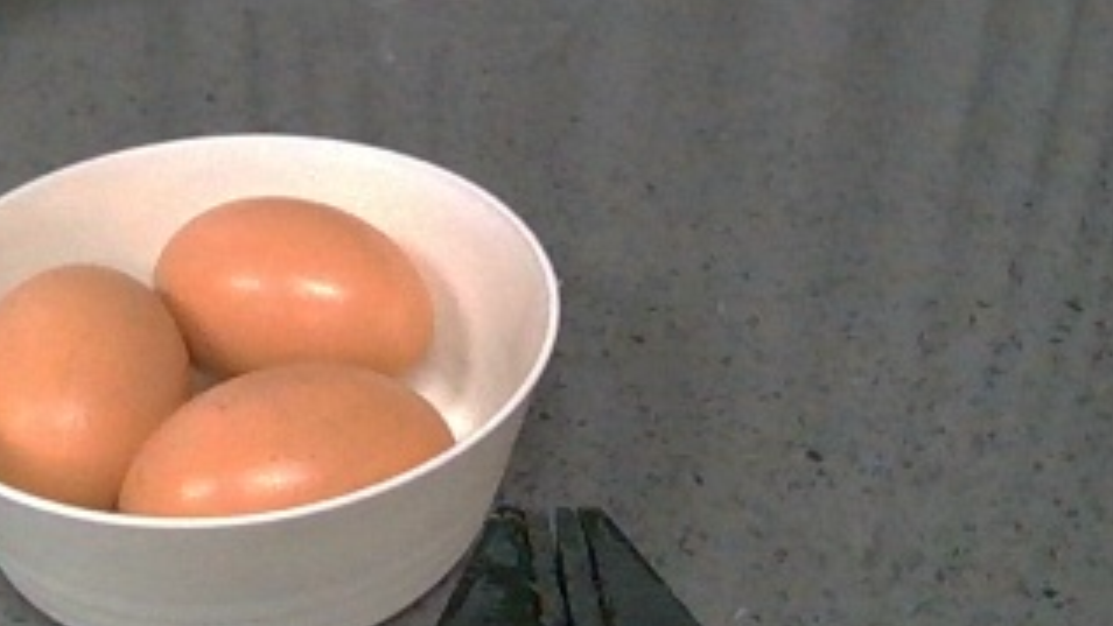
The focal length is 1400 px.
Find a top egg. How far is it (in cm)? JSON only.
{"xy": [271, 278], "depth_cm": 26.9}
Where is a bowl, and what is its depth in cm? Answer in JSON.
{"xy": [253, 585], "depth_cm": 21.2}
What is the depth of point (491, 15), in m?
0.480
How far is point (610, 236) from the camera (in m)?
0.354
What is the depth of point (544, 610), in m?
0.087
